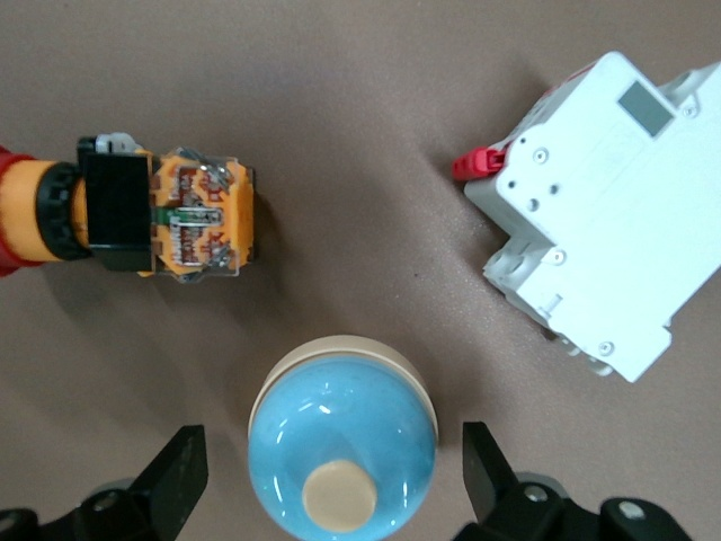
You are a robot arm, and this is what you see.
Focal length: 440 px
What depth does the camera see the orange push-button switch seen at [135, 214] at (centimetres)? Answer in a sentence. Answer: The estimated depth of the orange push-button switch seen at [135, 214] from the camera is 11.5 centimetres.
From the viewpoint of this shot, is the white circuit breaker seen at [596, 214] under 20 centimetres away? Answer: yep
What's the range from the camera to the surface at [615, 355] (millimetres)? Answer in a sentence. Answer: Looking through the camera, the surface at [615, 355] is about 116 millimetres away.
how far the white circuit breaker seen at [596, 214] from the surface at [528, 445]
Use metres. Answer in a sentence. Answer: The segment joining the white circuit breaker seen at [596, 214] and the surface at [528, 445] has a length of 0.090 metres.
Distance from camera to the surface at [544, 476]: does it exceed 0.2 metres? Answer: nope
